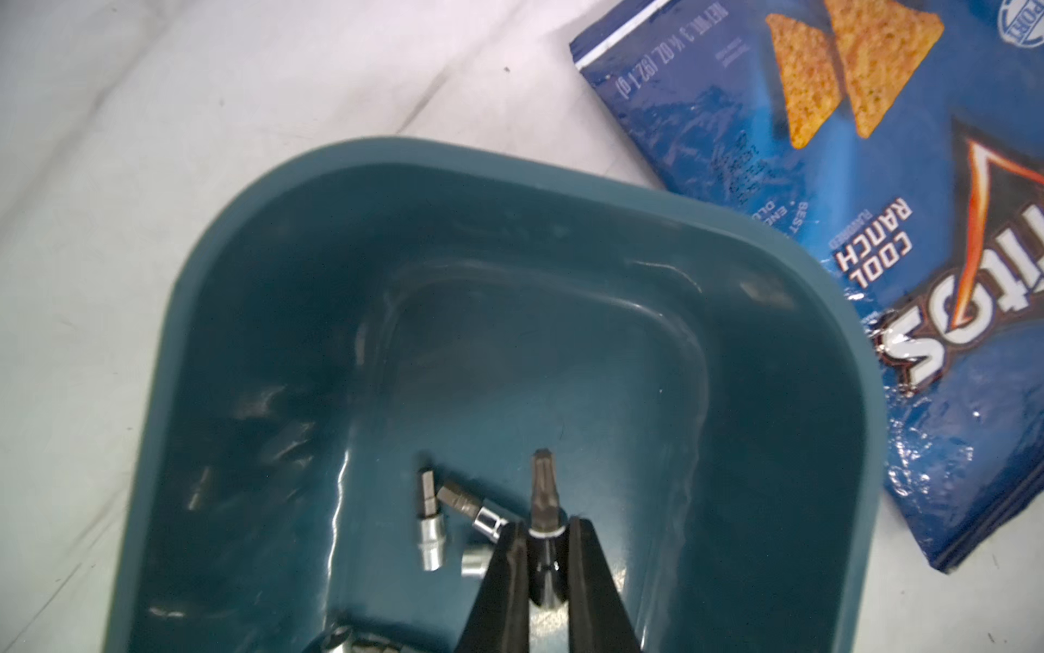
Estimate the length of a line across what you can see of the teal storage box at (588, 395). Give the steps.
Actual size ~ 16.1 cm
Opposite edges: (149, 395), (883, 395)
Size in pixels = 883 - 149 = 734 px
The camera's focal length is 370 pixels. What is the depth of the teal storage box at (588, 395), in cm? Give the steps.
Distance = focal length * actual size / size in pixels = 370 * 16.1 / 734 = 8.1 cm
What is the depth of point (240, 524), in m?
0.104
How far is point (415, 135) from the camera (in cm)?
13.2
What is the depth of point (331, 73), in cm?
13.1
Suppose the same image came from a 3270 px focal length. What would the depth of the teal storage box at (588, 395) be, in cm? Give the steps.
Distance = focal length * actual size / size in pixels = 3270 * 16.1 / 734 = 71.7 cm
